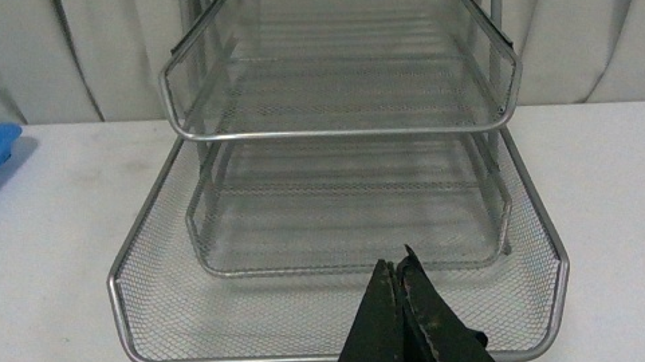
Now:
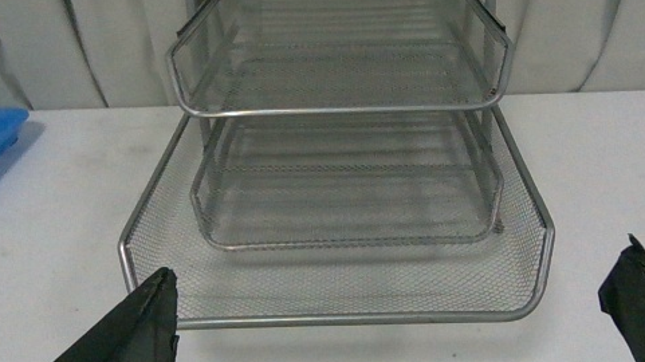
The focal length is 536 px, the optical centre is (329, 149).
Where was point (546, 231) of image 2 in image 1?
[560, 263]
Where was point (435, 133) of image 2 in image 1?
[439, 149]
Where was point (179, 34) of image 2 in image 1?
[173, 51]
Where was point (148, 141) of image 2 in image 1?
[144, 157]
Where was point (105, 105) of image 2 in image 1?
[100, 119]
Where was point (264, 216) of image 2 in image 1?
[264, 237]
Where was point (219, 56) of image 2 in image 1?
[216, 72]
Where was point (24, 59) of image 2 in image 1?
[18, 74]
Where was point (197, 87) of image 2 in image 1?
[192, 108]
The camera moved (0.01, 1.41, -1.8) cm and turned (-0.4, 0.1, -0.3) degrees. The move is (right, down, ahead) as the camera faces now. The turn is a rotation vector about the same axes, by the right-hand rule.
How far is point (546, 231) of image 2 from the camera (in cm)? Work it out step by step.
Match in image 1: (560, 263)
Lens distortion: small
With the camera's turn undone = (560, 263) rotated by (0.4, -0.1, 0.3) degrees = (558, 260)
Shift in y = 260 - 231 = 29 px
Pixels from centre = 260 - 149 = 111 px
Depth = (focal length × move down - pixels from centre × move ahead) / shift = (536 × 1.41 - 111 × (-1.8)) / 29 = (755.76 - (-199.8)) / 29 = 955.56 / 29 = 33.0 cm
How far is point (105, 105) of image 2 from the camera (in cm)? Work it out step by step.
Match in image 1: (100, 119)
Lens distortion: small
With the camera's turn undone = (100, 119) rotated by (0.4, -0.1, 0.3) degrees = (99, 114)
Shift in y = 114 - 105 = 9 px, too small to triangulate
Estimated depth ≈ 75.0 cm
